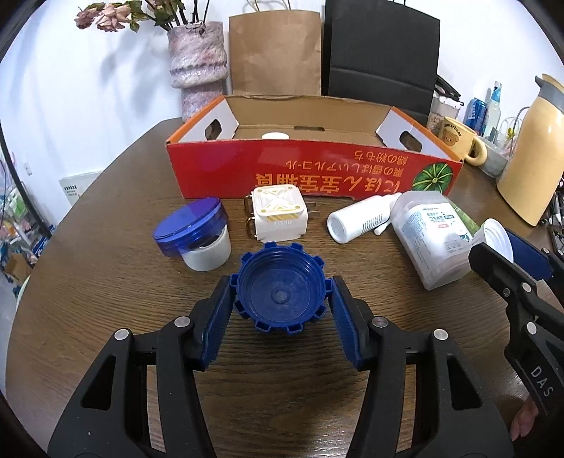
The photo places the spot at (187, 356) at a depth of 6.1 cm.
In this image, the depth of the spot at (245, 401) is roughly 9.5 cm.
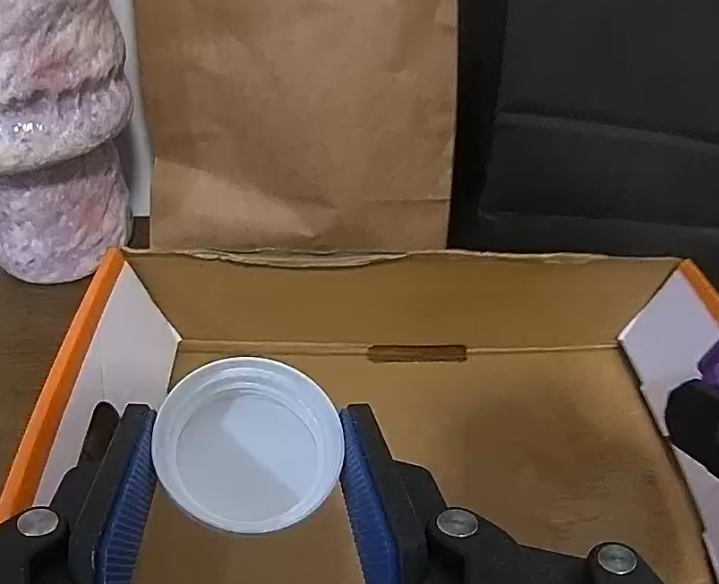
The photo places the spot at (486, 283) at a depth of 28.7 cm.
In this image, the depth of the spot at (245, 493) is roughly 10.3 cm.
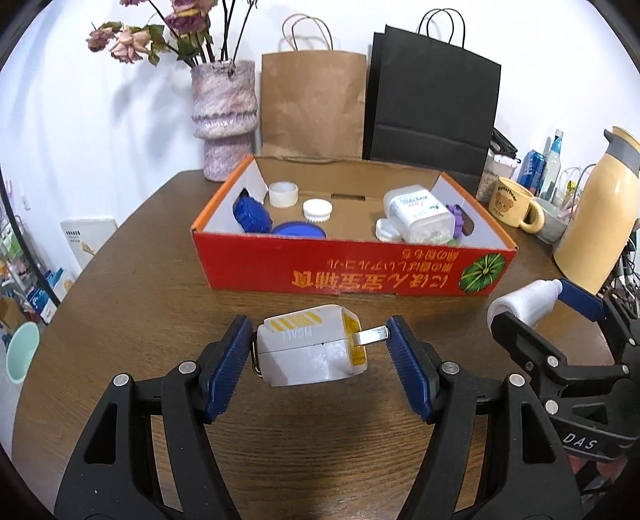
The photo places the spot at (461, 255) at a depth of 20.1 cm.
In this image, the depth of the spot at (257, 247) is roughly 19.5 cm.
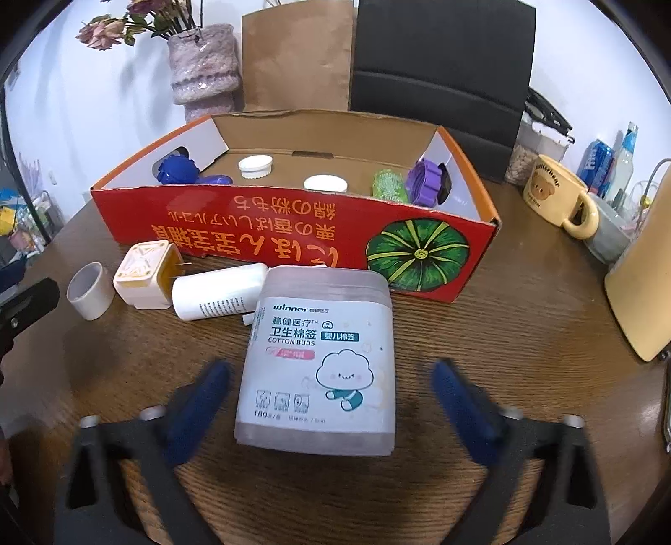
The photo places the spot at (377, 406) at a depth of 8.3 cm.
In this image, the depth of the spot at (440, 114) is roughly 27.8 cm.
